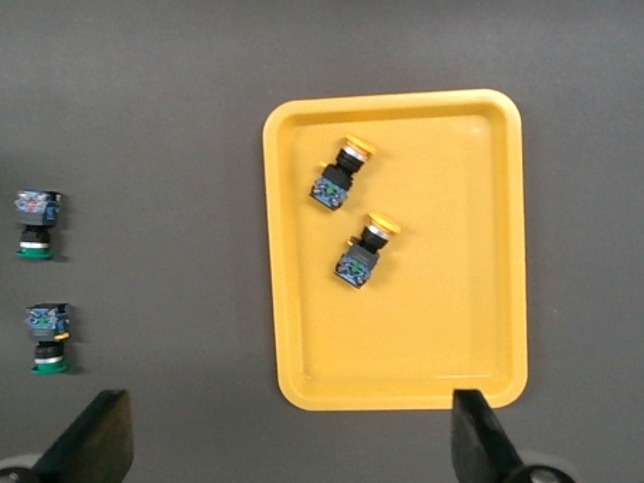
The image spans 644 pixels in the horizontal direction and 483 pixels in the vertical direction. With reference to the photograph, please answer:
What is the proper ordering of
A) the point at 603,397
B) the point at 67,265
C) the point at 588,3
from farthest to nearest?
the point at 67,265 → the point at 603,397 → the point at 588,3

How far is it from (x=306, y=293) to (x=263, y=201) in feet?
0.37

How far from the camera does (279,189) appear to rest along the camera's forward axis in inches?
22.97

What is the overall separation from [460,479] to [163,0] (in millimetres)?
601

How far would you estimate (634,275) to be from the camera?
58.6 centimetres

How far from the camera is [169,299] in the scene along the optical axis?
2.098ft

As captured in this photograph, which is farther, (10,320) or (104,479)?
(10,320)

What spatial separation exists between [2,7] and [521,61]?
0.59 metres

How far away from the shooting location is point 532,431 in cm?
61.7

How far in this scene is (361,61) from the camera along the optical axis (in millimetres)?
586

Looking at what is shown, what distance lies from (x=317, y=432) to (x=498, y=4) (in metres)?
0.51

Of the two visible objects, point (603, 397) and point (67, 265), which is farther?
point (67, 265)

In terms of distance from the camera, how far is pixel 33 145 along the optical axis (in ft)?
2.08

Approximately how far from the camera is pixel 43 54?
0.62 m

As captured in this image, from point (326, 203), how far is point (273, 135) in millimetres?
90

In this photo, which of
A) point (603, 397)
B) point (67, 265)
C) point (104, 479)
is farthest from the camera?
point (67, 265)

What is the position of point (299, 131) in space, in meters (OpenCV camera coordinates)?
(-0.025, -0.122, 0.598)

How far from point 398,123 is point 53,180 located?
0.41 m

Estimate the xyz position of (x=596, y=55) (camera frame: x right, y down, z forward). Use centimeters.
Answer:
(28.7, -19.4, 56.2)

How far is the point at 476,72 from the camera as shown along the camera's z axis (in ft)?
1.89

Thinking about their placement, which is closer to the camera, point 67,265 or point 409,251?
point 409,251

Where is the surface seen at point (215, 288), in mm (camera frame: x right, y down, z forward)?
(-122, 53, 633)

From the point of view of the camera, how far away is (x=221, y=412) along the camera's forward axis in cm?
65.0
